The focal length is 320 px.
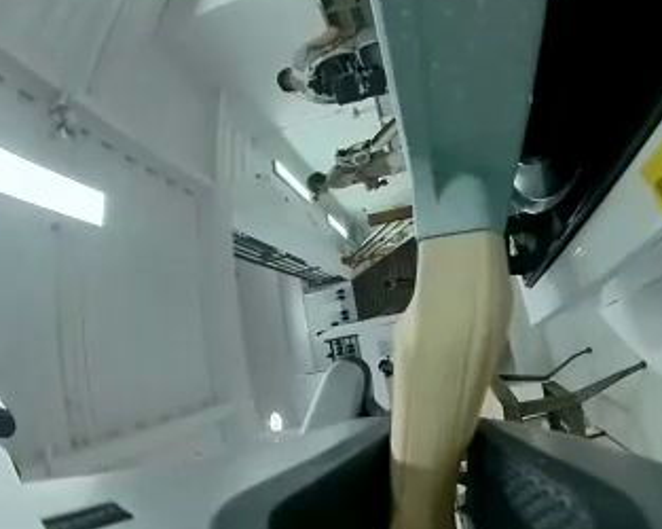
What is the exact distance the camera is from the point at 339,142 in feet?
13.675

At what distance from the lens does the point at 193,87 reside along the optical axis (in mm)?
3126

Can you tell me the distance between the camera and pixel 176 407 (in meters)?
2.264

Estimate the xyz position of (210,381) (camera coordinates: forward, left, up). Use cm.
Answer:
(262.2, 101.2, -92.9)

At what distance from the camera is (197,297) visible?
2769mm

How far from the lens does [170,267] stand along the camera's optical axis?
101.32 inches

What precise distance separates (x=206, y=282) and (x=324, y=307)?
2.263 meters

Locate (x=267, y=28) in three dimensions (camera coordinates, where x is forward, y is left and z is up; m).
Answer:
(2.640, 0.698, 2.085)

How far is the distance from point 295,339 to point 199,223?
251.6 cm

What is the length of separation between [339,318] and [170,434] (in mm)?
2999

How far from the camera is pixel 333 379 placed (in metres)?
0.193

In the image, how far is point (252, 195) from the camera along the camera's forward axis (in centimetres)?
390.4

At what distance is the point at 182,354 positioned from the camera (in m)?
2.462

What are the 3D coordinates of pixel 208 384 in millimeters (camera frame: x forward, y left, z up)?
(2591, 1020, -935)

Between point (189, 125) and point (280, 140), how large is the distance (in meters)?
1.300

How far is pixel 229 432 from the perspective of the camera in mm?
2436
